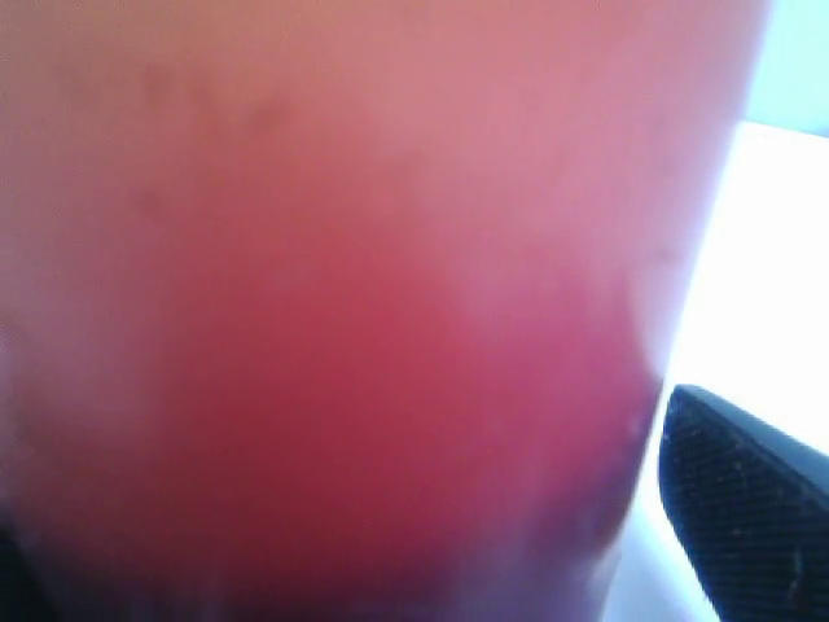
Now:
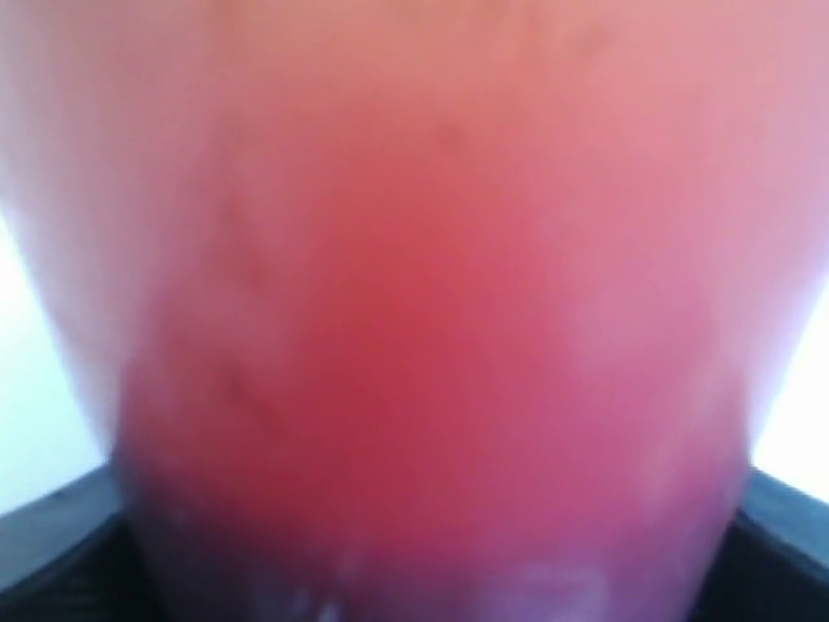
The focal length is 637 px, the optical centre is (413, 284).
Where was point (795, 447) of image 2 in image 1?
[729, 303]
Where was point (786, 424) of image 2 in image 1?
[714, 285]
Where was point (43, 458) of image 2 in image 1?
out of view
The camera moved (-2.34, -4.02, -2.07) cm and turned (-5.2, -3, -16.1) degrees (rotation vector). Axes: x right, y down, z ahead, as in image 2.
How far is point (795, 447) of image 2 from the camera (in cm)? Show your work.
Match in image 1: (729, 303)
Lens distortion: small
With the camera's turn undone = (729, 303) rotated by (5.2, 3, 16.1) degrees = (759, 339)
Parallax in y = 339 − 447 = -108 px
Pixels from centre = 339 − 284 = 55 px
Depth = (focal length × move down − pixels from centre × move ahead) / parallax = (637 × (-4.02) − 55 × (-2.07)) / (-108) = (-2560.74 − (-113.85)) / (-108) = -2446.89 / (-108) = 22.7 cm
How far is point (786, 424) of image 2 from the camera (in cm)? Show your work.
Match in image 1: (714, 285)
Lens distortion: small
With the camera's turn undone = (714, 285) rotated by (5.2, 3, 16.1) degrees = (750, 317)
Parallax in y = 317 − 424 = -107 px
Pixels from centre = 317 − 284 = 33 px
Depth = (focal length × move down − pixels from centre × move ahead) / parallax = (637 × (-4.02) − 33 × (-2.07)) / (-107) = (-2560.74 − (-68.31)) / (-107) = -2492.43 / (-107) = 23.3 cm
